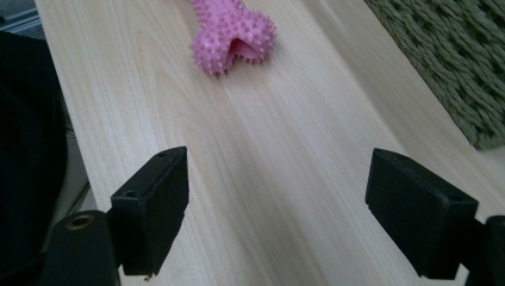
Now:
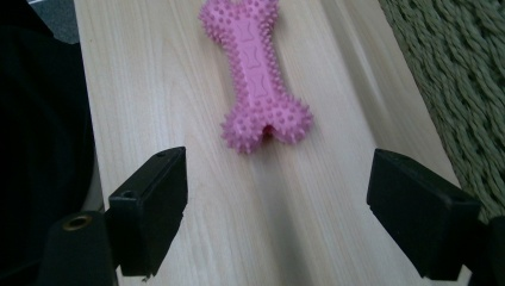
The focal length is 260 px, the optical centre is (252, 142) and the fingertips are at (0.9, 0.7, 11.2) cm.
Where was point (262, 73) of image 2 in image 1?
out of view
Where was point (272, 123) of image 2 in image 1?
[238, 34]
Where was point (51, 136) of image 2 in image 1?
[17, 120]
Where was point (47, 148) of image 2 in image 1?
[13, 132]
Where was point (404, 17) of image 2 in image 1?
out of view
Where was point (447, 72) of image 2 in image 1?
out of view
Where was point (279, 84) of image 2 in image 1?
[239, 4]
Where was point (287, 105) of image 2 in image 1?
[249, 17]
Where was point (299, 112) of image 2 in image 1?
[261, 21]
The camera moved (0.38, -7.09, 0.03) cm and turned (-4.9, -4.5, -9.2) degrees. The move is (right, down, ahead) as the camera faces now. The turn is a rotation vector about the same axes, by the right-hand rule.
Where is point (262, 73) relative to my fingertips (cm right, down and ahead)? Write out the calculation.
Same point in image 1: out of view, so can't triangulate
Depth ≈ 16.5 cm
Right of the camera = (x - centre x) · depth / focal length = (262 - 252) · 16.5 / 260 = 0.6 cm
Down from the camera = (y - centre y) · depth / focal length = (73 - 142) · 16.5 / 260 = -4.4 cm
Offset = (right, down, depth) - fingertips = (0.6, -4.4, 16.5) - (0.9, 0.7, 11.2) = (-0.3, -5.1, 5.3) cm
Between the fingers? no
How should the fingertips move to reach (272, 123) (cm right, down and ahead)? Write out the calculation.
Same point in image 1: (238, 34)
Lens distortion: small
Without the rotation = (238, 34) rotated by (4.9, 4.5, 9.2) degrees = (278, 8)
Disparity in y = 8 - 123 = -115 px
Pixels from centre = 8 - 142 = -134 px
Depth = (focal length · move down - pixels from centre · move ahead) / disparity = (260 · (-7.09) - (-134) · 0.03) / (-115) = (-1843.4 - (-4.02)) / (-115) = -1839.38 / (-115) = 16.0 cm
Right of the camera = (x - centre x) · depth / focal length = (272 - 252) · 16.0 / 260 = 1.2 cm
Down from the camera = (y - centre y) · depth / focal length = (123 - 142) · 16.0 / 260 = -1.2 cm
Offset = (right, down, depth) - fingertips = (1.2, -1.2, 16.0) - (0.9, 0.7, 11.2) = (0.3, -1.9, 4.8) cm
Between the fingers? no
